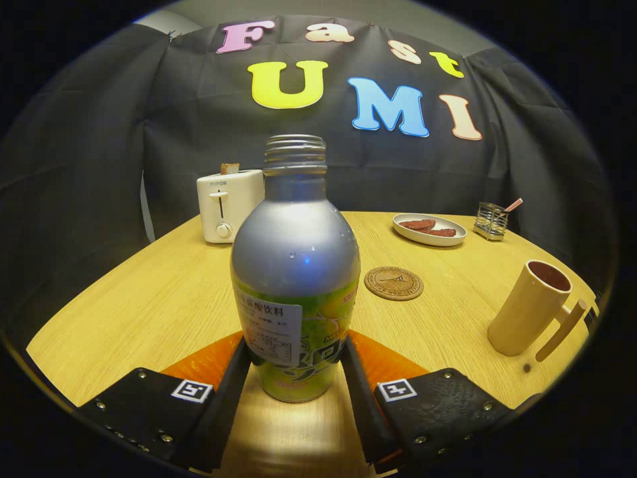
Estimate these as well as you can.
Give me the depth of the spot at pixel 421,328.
21.9 centimetres or so.

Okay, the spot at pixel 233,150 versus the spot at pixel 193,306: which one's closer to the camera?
The spot at pixel 193,306, by the look of it.

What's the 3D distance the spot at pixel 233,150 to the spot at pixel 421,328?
Roughly 77.4 centimetres.

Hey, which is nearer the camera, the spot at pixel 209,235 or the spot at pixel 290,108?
Going with the spot at pixel 209,235.

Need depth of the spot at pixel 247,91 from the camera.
Depth: 58.4 centimetres.

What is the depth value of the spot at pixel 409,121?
Depth: 68.8 centimetres.

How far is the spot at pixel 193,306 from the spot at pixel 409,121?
Looks like 93.4 centimetres.

